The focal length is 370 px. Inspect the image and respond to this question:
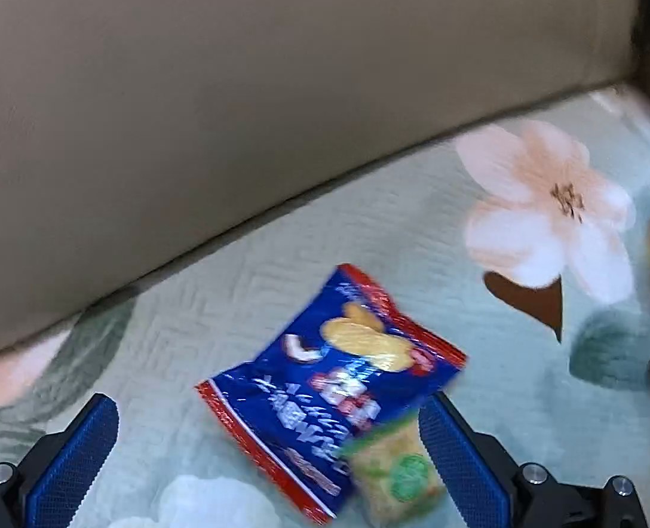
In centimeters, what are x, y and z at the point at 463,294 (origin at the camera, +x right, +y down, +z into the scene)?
(9.4, 1.9, 23.9)

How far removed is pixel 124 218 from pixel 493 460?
0.646ft

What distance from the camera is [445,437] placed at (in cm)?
9.4

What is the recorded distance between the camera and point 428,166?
285 millimetres

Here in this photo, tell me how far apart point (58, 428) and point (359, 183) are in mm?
282

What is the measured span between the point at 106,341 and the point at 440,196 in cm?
26.8

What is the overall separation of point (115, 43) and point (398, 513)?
25.1 centimetres

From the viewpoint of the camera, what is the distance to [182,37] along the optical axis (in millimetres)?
133

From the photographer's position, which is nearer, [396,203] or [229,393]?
[229,393]

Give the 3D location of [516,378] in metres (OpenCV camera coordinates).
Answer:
(0.125, 0.069, 0.207)

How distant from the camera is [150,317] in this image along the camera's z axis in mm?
230

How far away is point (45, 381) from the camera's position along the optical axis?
0.199 meters

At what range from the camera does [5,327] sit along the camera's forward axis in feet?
0.574

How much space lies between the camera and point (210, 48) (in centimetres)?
14.3

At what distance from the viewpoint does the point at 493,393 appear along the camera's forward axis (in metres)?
0.201

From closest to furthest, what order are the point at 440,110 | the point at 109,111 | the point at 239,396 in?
the point at 109,111
the point at 239,396
the point at 440,110

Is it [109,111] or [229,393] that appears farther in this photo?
[229,393]

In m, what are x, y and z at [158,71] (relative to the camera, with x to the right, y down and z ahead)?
(-0.070, -0.088, 0.137)

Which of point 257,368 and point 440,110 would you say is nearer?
point 257,368

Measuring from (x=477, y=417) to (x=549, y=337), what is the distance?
0.279 feet

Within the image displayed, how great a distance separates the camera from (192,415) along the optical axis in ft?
0.656

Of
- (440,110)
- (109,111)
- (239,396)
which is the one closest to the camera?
(109,111)

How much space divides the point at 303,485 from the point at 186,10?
0.230m
